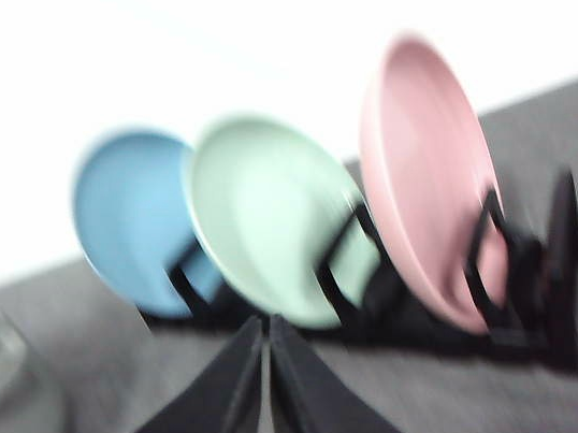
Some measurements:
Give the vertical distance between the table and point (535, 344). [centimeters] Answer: 1.8 cm.
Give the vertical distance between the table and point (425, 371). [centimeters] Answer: 0.0 cm.
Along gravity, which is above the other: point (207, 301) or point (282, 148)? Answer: Point (282, 148).
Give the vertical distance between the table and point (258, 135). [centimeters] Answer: 15.2 cm.
